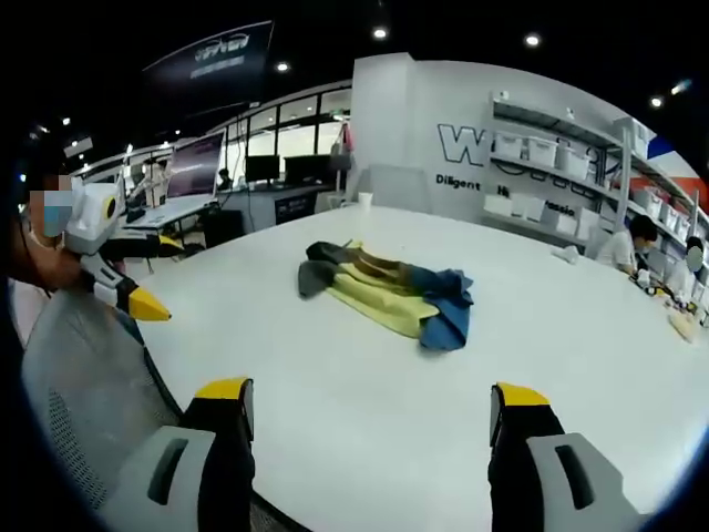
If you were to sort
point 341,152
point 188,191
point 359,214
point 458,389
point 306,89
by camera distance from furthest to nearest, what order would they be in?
1. point 306,89
2. point 341,152
3. point 359,214
4. point 188,191
5. point 458,389

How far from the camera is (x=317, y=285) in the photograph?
0.401 meters

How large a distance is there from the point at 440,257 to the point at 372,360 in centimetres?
39.5

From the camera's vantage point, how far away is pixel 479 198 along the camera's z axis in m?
2.363

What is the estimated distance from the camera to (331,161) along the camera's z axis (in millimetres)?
2480

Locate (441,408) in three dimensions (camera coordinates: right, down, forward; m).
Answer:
(0.075, 0.132, 0.202)

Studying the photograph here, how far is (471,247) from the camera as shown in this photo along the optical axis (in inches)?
26.79

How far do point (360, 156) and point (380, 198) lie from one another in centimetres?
161.1

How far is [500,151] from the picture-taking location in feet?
5.403

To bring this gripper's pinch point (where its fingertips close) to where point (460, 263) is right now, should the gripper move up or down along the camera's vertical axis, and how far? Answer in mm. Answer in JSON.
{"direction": "up", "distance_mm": 91}

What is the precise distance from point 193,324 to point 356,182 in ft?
8.924

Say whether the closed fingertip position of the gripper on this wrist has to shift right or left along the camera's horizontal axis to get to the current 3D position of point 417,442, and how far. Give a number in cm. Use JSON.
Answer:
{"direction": "right", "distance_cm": 3.3}

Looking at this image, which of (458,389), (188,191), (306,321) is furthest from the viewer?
(188,191)

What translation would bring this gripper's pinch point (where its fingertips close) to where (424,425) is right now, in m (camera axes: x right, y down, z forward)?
(0.043, 0.084, 0.058)

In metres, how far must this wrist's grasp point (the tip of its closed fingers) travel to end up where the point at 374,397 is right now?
0.110

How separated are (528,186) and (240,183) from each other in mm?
3451

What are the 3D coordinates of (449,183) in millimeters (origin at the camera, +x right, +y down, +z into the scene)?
(948, -1091, 2459)

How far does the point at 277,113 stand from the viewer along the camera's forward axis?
11.621 feet

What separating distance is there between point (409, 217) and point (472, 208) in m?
1.825

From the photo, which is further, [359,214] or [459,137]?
[459,137]

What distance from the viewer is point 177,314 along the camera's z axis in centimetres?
29.7

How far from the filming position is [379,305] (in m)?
0.354

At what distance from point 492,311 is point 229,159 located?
6139mm

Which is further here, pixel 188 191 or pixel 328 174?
pixel 328 174

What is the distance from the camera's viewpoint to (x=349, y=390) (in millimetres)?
223

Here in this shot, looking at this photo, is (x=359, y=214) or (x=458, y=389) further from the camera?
(x=359, y=214)

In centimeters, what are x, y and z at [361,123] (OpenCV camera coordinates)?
(-7.2, -186.6, 240.9)
